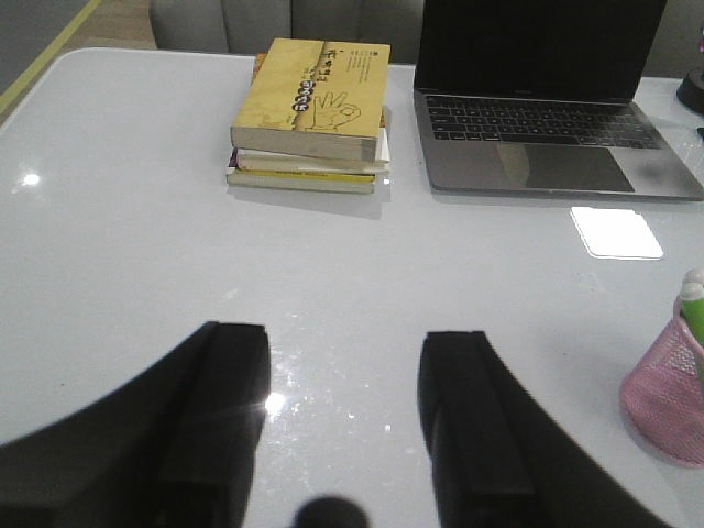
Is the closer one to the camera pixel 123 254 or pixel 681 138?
pixel 123 254

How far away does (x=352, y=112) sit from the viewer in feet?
1.808

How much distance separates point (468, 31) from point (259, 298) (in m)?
0.445

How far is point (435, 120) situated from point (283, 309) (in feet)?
1.118

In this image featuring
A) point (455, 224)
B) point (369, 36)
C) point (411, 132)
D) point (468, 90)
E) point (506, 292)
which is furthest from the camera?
point (369, 36)

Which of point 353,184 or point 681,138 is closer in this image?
point 353,184

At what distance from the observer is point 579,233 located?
54.2 centimetres

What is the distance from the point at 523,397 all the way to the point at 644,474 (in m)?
0.346

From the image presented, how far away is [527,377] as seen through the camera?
1.356 ft

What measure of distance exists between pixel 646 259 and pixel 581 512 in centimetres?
52.1

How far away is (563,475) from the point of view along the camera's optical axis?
0.240ft

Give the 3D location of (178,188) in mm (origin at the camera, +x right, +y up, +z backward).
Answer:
(-177, 52, -551)

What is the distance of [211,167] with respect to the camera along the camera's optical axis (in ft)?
1.906

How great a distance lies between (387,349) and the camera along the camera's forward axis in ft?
1.387

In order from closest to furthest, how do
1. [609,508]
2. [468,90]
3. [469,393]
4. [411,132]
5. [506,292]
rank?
[609,508] → [469,393] → [506,292] → [411,132] → [468,90]

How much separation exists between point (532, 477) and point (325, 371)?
341mm

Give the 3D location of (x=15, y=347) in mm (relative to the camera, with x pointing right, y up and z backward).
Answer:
(-249, -79, -403)

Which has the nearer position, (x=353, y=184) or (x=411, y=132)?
(x=353, y=184)

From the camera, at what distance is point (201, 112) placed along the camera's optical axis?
0.660 metres

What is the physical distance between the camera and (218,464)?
0.251 ft

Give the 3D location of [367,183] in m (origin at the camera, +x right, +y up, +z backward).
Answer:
(0.015, 0.058, -0.555)

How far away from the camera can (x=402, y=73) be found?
0.772 m

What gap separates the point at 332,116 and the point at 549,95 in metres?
0.346
